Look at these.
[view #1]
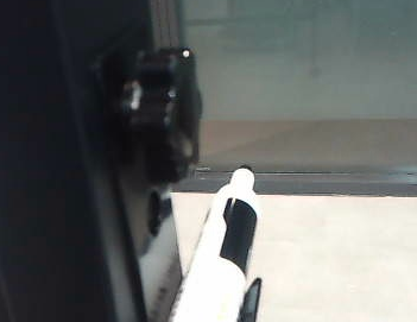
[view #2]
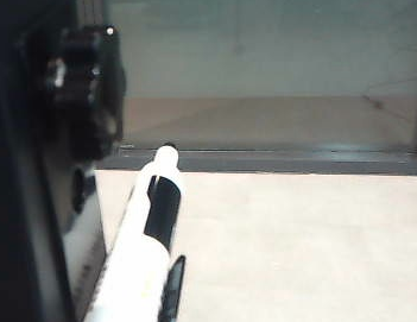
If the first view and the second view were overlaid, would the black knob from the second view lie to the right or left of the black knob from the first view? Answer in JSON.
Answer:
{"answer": "left"}
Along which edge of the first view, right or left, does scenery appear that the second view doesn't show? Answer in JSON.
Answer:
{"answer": "left"}
